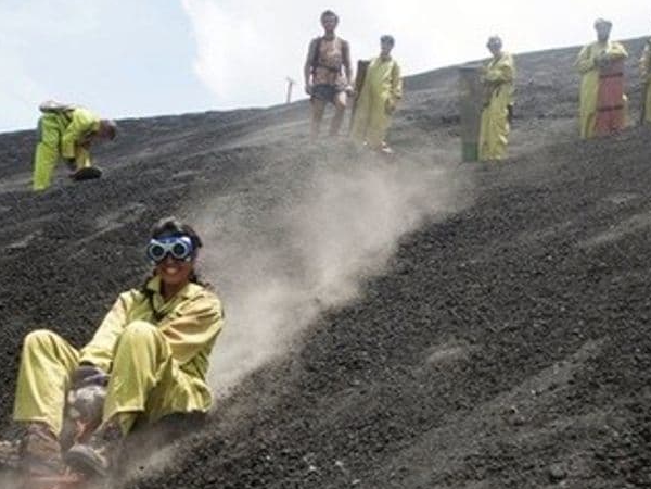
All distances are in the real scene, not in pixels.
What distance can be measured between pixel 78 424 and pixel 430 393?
66.6 inches

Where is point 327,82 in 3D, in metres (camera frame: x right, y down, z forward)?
(0.03, -2.08, 11.87)

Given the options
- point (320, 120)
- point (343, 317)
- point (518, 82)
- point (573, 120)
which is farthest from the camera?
point (518, 82)

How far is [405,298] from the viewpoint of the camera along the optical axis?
6031mm

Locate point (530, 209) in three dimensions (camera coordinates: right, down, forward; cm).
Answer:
(167, -29, 744)

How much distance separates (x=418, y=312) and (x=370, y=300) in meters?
0.56

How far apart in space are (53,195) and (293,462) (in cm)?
627

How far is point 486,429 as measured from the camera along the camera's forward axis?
3860mm

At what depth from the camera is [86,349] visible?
14.9ft

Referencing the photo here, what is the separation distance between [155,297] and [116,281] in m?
2.03

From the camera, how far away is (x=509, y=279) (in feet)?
19.2

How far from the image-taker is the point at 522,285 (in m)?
5.66

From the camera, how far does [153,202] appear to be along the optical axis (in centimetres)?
873

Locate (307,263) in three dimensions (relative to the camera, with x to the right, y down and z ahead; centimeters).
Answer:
(-14, 15, 710)

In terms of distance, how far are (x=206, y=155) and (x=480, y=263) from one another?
587cm

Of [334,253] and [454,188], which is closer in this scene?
[334,253]

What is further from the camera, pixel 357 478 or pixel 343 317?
pixel 343 317

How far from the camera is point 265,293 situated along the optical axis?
6622mm

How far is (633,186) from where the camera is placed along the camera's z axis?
738 centimetres

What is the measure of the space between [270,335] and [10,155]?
490 inches

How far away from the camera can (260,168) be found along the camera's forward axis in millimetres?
9581

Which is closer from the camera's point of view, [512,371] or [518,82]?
[512,371]

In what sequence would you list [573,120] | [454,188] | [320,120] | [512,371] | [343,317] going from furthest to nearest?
[573,120] → [320,120] → [454,188] → [343,317] → [512,371]
